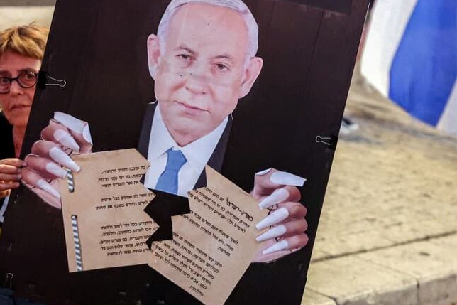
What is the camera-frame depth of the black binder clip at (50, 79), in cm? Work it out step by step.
Opposite edges: (38, 74), (66, 86)
Real size across the line of sight ≈ 7.9 cm
Apparent size = √((66 - 38)² + (86 - 74)²) = 30 px
Focal length ≈ 1240 px
Depth = focal length × real size / apparent size = 1240 × 7.9 / 30 = 326.5 cm
